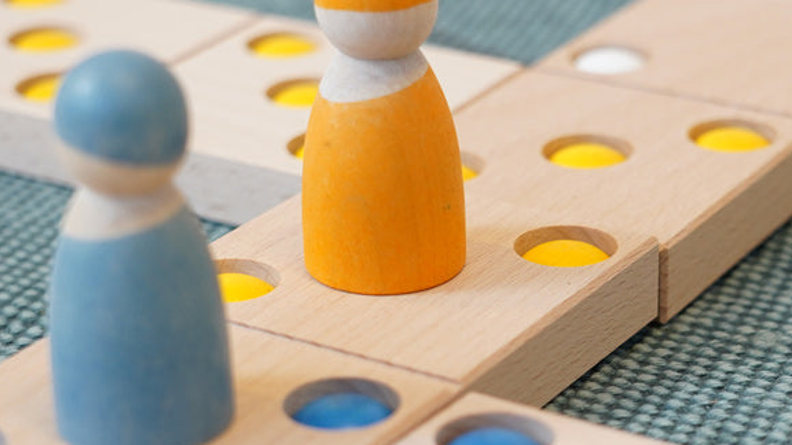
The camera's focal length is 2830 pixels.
Operator: The blue doll's rounded head @ (123, 110) is how far from the camera? No need to be exact.
Robot: About 42 cm
Operator: Does the blue doll's rounded head @ (123, 110) have a width larger than 5.1 cm? (yes/no)
Robot: No
